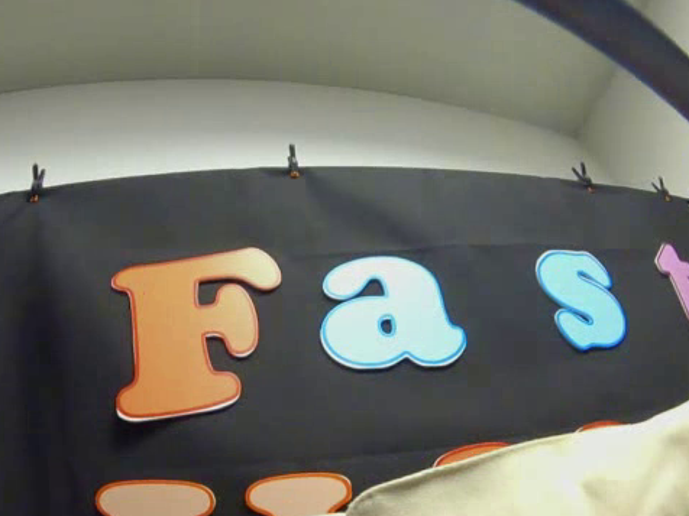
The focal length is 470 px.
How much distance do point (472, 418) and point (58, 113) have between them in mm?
1594

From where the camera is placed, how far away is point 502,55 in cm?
187.4

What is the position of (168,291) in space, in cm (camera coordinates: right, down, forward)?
(-27.1, 5.5, 67.7)

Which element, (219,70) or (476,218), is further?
(219,70)

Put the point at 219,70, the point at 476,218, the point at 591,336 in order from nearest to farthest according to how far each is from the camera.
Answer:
1. the point at 591,336
2. the point at 476,218
3. the point at 219,70

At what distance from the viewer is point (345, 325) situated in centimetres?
67.2

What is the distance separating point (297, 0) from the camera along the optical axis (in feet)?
4.897

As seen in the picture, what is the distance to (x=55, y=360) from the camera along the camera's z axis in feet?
1.903

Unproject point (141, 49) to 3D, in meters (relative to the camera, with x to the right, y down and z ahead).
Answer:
(-0.699, -0.947, 1.494)

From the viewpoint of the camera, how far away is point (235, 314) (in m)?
0.661

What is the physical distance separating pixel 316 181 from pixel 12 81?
1.452 m

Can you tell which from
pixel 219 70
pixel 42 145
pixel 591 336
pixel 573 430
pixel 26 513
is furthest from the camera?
pixel 219 70

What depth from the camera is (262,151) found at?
4.440 ft

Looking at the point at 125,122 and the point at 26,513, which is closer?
the point at 26,513

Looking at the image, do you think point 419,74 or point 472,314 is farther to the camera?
point 419,74

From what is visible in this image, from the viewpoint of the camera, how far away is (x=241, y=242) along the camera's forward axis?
772 mm

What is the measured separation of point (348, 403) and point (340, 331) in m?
0.125

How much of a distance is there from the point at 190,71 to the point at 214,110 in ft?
1.175

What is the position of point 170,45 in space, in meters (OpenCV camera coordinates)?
(-0.590, -0.955, 1.517)

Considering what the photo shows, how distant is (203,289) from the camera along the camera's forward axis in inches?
27.40

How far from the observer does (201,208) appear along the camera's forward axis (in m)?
0.824

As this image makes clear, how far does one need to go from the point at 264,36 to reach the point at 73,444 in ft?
5.531

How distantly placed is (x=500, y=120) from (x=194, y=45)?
4.551 ft
